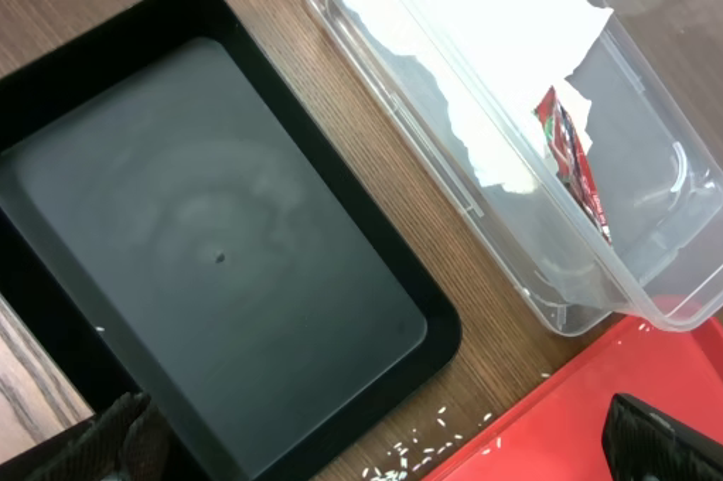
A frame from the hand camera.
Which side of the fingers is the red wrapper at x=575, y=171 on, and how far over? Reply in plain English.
Should be 0.112 metres to the right.
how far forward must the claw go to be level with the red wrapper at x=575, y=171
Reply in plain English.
0.196 metres ahead.
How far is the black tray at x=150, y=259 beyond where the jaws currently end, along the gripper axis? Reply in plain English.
Around 0.182 metres to go.
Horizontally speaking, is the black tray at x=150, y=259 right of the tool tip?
Nope
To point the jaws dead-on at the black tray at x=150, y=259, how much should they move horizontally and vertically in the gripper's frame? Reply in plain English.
Move 0.146 metres to the left and 0.055 metres down.
